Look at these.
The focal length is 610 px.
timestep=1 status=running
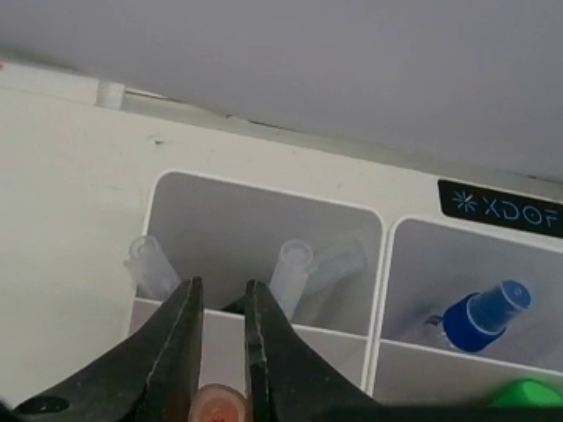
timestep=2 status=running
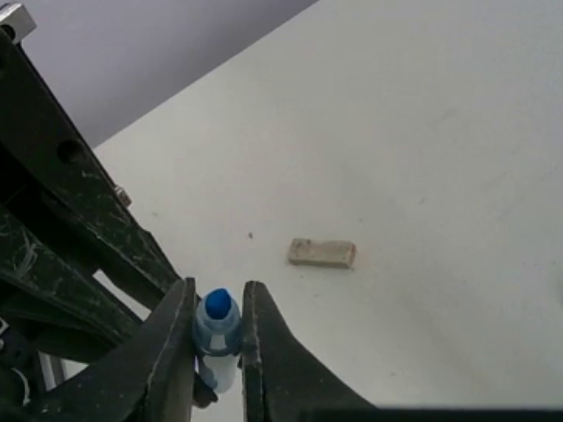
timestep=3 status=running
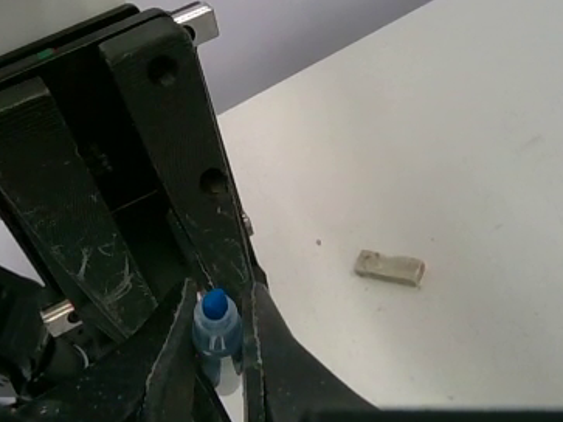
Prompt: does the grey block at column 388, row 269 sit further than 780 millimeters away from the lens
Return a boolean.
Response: false

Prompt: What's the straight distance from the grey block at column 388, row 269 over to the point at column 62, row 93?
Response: 386 millimeters

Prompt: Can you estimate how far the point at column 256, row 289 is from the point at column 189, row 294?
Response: 15 millimeters

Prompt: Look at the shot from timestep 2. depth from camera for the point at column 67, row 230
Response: 189 millimeters

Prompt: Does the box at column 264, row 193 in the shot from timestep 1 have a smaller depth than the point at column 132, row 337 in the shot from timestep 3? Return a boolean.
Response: false

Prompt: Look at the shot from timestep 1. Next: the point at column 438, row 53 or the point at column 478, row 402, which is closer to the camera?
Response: the point at column 478, row 402

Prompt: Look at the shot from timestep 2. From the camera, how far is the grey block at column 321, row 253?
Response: 503 millimeters

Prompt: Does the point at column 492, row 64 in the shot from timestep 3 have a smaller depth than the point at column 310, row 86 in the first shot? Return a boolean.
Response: false

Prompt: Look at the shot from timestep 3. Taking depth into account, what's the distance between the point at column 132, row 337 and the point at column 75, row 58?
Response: 80 millimeters

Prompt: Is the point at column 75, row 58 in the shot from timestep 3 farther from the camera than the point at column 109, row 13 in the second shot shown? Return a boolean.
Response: false

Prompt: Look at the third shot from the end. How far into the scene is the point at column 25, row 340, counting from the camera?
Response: 315 millimeters

